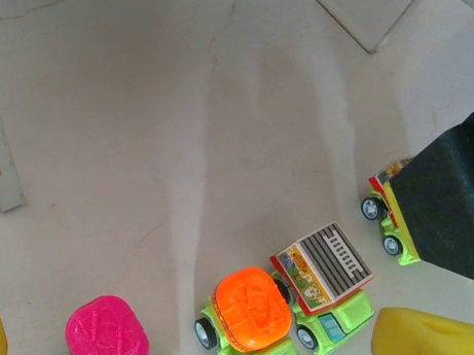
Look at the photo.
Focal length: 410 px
Operator: If x runs from the photo's left edge rightward, is the orange-topped truck seen at [251, 316]'s x minus the striped-top truck seen at [323, 264]'s x negative?
Robot: Yes.
Operator: Tallying items from right to left across the image, does the striped-top truck seen at [323, 264] get tallied before the orange-topped truck seen at [251, 316]?
Robot: Yes.
